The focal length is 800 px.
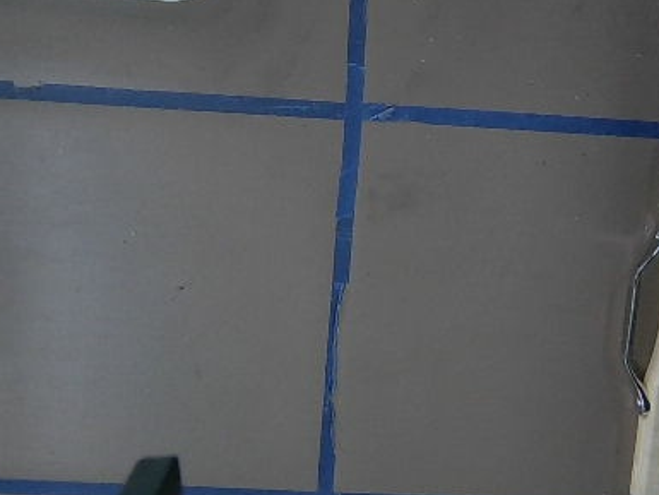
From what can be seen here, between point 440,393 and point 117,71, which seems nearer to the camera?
point 117,71

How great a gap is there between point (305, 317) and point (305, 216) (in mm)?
61

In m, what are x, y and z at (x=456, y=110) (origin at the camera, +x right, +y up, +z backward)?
(0.073, 0.079, -0.451)

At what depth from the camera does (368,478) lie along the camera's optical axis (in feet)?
1.646

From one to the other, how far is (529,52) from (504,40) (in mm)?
16

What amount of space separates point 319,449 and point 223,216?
155mm

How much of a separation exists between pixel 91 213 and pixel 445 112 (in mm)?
211

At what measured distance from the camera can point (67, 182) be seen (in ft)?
1.499

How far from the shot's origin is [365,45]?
0.443 metres

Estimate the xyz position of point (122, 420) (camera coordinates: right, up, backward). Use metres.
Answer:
(-0.123, -0.103, -0.490)

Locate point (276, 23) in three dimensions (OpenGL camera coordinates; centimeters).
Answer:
(-3.0, 12.6, -44.0)

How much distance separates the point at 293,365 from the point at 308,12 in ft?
0.680

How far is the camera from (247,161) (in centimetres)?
45.7

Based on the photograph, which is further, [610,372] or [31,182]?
[610,372]

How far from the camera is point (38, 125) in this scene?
1.475 feet

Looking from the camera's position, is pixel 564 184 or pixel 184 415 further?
pixel 184 415

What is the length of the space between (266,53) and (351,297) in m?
0.150

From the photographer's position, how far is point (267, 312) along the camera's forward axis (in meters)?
0.477

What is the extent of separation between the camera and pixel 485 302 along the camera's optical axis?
0.477m

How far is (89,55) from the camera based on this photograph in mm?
442

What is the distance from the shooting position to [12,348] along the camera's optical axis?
18.76 inches
